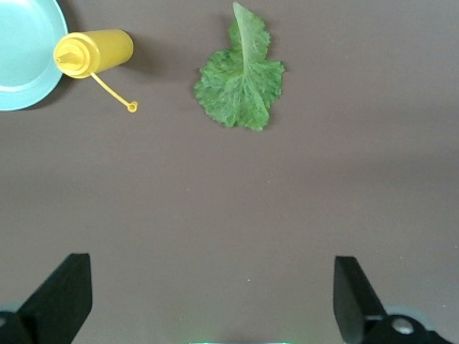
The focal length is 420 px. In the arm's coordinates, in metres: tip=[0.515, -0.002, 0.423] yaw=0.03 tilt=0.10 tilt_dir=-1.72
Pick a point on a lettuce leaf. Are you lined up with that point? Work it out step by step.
Lettuce leaf: pixel (237, 89)
Going straight down, the gripper lands at: (238, 94)
Gap right in the picture ≈ -0.001 m
Gap up in the picture ≈ 0.007 m
Picture right, in the arm's axes = (cos(yaw), sin(yaw)) = (cos(0.03), sin(0.03)) = (1.000, 0.030)
Picture up, in the arm's axes = (-sin(yaw), cos(yaw)) = (-0.030, 1.000)
Move = gap right × picture right + gap up × picture up = -0.001 × (1.000, 0.030) + 0.007 × (-0.030, 1.000) = (-0.001, 0.007) m
Target = tip + move = (0.515, -0.002) + (-0.001, 0.007) = (0.514, 0.005) m
Distance to move = √((-0.001)² + 0.007²) = 0.007 m
Lined up (within 0.02 m)? 0.007 < 0.02, so yes
